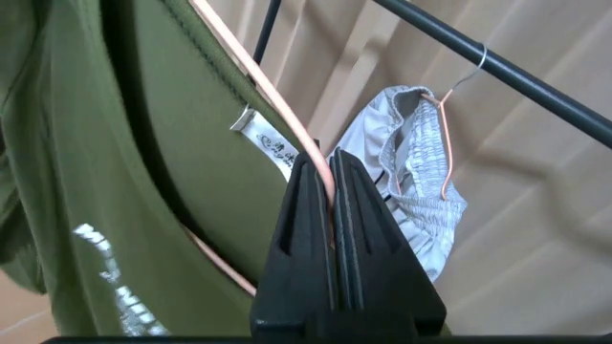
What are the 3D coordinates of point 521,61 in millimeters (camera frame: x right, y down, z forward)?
(345, -179, 484)

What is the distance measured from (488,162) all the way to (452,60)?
0.647 ft

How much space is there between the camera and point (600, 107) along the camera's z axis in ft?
1.496

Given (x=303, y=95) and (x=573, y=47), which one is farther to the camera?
(x=303, y=95)

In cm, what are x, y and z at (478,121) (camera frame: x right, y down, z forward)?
(31.2, -9.4, 54.9)

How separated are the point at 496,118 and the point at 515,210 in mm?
183

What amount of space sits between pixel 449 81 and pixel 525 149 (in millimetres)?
173

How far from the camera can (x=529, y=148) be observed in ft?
1.707

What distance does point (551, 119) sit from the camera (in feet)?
1.599

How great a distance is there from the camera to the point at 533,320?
0.621 m

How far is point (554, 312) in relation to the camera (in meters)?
0.592

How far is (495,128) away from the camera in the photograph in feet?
1.758

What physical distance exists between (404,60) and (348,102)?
15.2 cm

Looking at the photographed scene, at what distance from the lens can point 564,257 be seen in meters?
0.546

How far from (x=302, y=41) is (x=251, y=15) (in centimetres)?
19.6

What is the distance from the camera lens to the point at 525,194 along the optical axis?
55.4 centimetres

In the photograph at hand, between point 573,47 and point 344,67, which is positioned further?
point 344,67

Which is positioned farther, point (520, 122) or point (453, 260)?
point (453, 260)

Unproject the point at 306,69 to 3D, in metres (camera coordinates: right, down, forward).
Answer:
(0.006, -0.250, 0.736)

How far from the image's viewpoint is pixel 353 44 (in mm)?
639

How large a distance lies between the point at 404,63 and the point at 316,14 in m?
0.244
